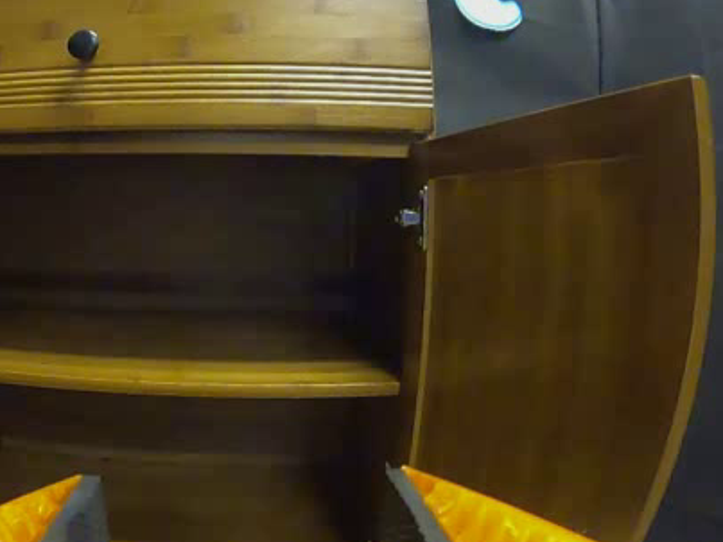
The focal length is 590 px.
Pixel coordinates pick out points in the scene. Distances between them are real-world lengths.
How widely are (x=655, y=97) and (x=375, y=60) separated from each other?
0.925 feet

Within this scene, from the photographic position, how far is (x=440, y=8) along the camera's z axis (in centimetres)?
105.1

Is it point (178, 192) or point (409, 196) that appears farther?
point (178, 192)

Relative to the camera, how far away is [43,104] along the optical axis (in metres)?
0.379

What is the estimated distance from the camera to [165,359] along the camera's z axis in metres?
0.521

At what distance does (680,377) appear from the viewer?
0.205 m

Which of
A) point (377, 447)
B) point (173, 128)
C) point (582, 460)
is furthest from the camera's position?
point (377, 447)

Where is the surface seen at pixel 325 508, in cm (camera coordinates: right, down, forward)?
(-3.4, 37.4, 73.7)

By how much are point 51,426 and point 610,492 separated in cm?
83.0

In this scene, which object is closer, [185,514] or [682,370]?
[682,370]

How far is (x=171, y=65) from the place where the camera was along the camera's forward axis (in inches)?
15.90

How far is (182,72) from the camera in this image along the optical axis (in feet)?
1.333

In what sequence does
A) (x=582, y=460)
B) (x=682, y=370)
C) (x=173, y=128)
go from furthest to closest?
1. (x=173, y=128)
2. (x=582, y=460)
3. (x=682, y=370)

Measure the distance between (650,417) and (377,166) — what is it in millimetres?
466

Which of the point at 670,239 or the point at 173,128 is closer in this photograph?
the point at 670,239

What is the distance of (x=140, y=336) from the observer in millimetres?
608

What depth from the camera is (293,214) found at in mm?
851

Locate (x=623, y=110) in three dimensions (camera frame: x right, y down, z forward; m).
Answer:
(0.121, -0.076, 0.230)

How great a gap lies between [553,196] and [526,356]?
10.4 centimetres

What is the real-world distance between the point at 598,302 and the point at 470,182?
0.153m

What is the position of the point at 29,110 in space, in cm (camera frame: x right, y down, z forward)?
(-25.5, -14.2, 37.6)

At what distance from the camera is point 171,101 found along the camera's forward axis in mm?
406

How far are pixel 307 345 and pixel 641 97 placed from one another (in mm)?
480
